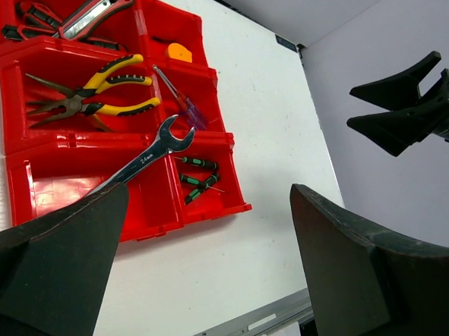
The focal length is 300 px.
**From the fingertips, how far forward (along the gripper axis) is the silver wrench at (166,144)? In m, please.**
0.177 meters

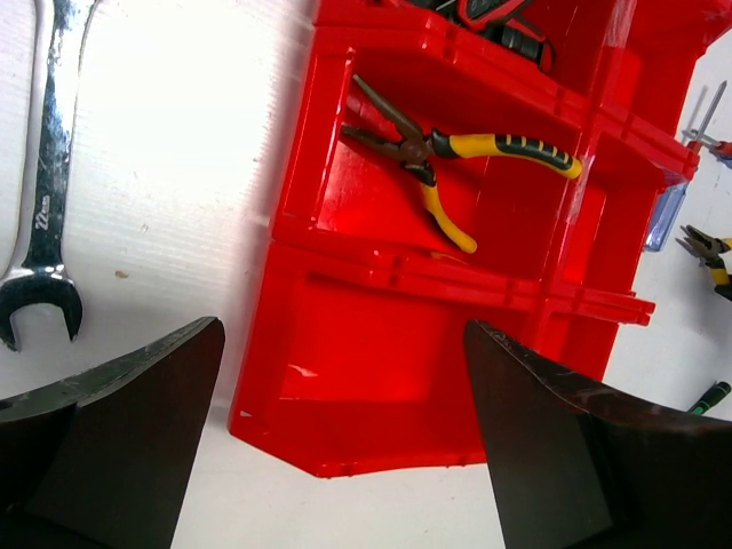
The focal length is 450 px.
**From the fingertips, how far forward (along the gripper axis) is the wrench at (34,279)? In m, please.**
0.062 meters

